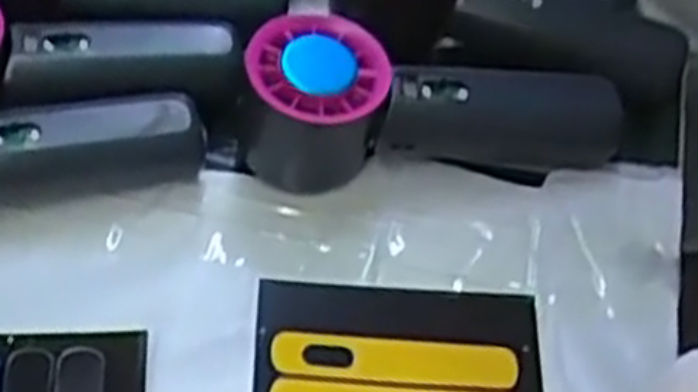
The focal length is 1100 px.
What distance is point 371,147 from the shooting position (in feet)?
1.54

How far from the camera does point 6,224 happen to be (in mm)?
427

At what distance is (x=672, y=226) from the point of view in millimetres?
467

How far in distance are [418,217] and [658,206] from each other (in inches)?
3.95

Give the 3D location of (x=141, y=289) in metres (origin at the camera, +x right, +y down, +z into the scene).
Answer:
(-0.083, 0.037, 0.433)

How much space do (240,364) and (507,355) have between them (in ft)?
0.33

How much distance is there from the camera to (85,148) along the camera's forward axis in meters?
0.43

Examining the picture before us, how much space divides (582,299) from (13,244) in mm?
225

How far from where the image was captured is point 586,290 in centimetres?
44.6

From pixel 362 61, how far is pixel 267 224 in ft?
0.25

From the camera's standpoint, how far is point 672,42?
0.51 meters

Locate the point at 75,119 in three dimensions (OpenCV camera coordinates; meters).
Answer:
(-0.110, -0.031, 0.436)

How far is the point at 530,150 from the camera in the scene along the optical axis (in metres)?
0.47

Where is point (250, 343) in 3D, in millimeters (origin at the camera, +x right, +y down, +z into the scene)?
(-37, 55, 410)

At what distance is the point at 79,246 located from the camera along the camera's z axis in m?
0.44

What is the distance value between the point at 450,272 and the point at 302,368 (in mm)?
75

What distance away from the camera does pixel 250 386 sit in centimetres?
39.9

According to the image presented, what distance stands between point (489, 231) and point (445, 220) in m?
0.02
